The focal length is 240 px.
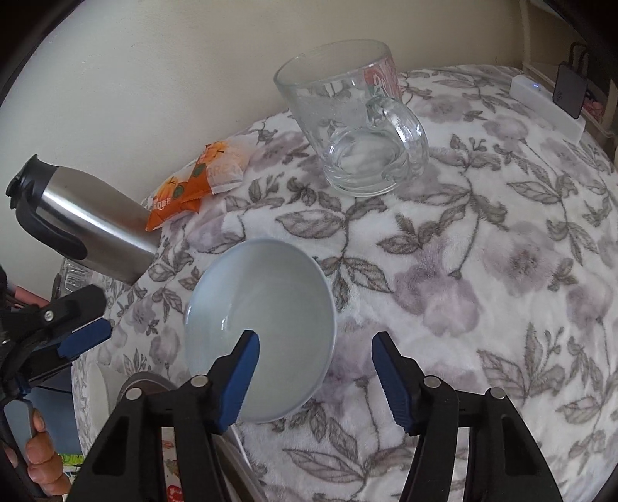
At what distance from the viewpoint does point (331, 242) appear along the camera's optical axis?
187 mm

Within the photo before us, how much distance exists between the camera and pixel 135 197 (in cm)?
41.3

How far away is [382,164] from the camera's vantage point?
16.8 centimetres

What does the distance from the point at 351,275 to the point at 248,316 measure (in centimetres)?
8.2

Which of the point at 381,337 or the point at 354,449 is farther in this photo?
the point at 354,449

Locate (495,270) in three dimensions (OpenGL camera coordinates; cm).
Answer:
(12.8, 0.2, -13.1)

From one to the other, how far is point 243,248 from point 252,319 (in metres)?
0.053

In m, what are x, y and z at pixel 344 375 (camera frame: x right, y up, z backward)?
(0.021, -0.071, -0.152)

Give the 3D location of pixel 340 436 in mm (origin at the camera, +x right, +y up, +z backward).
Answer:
(19, -115, -137)

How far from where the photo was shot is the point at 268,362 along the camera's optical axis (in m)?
0.154

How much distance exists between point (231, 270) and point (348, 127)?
0.418 ft

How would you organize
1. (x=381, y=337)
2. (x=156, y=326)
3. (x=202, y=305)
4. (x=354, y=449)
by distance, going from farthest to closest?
(x=156, y=326), (x=202, y=305), (x=354, y=449), (x=381, y=337)

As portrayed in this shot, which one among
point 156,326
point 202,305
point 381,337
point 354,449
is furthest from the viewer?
point 156,326

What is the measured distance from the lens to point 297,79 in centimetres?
11.4

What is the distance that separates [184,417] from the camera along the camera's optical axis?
55 millimetres

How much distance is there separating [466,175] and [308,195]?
145 millimetres

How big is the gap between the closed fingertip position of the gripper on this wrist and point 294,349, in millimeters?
29

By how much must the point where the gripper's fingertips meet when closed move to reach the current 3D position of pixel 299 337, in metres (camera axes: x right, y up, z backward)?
(-0.010, -0.006, -0.023)

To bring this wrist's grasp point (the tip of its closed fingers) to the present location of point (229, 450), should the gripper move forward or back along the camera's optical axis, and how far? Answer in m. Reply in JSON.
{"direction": "back", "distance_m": 0.027}

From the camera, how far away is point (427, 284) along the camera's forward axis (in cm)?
15.0

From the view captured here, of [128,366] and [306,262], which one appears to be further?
[128,366]

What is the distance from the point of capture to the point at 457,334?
131mm

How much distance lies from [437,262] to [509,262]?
58mm

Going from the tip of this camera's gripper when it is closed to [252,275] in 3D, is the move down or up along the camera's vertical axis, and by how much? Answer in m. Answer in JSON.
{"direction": "up", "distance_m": 0.034}

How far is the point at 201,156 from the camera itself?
26.1 centimetres

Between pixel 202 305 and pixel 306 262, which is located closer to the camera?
pixel 306 262

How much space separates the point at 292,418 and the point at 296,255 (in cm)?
12.0
